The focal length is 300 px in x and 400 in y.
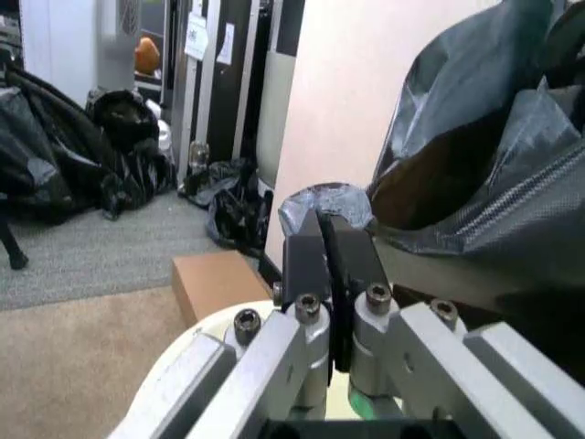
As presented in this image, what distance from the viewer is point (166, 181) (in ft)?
4.029

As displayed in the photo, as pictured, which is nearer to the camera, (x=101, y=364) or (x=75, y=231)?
(x=101, y=364)

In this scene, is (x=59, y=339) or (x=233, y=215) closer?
(x=59, y=339)

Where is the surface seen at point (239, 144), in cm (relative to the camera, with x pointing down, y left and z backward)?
(-23.9, 20.6, -126.9)

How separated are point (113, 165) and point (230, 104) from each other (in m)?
0.457

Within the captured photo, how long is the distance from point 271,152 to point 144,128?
48.6 centimetres

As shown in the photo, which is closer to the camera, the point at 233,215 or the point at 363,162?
the point at 363,162

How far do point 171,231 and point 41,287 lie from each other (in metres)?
0.378

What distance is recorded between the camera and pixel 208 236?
3.360 ft

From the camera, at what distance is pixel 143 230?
94.2 cm

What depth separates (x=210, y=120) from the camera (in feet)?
3.835

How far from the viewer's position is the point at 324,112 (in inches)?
27.30

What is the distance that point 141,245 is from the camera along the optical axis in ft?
2.853

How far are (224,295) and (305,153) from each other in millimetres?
326

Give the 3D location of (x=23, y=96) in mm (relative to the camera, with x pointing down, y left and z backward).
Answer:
(-254, 729, -817)

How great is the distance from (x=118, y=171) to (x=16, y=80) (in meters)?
0.308

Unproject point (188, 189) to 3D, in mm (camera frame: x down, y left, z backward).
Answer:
(-90, 397, -1189)

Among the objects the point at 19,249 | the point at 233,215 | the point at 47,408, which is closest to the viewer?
the point at 47,408

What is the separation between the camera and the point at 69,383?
1.614 feet

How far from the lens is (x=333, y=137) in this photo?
0.674 m

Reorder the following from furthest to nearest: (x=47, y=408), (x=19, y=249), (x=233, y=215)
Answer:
(x=233, y=215), (x=19, y=249), (x=47, y=408)

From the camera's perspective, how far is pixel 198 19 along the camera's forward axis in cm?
104.4

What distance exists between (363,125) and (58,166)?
2.827 feet
